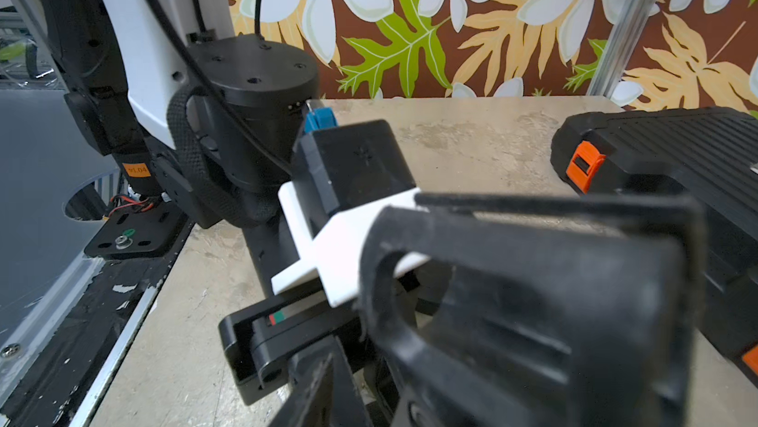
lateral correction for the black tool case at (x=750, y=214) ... right
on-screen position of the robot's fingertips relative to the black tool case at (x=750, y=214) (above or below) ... below
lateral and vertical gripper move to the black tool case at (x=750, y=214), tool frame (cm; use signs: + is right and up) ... 29.9, -4.3
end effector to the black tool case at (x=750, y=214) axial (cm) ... 17.2
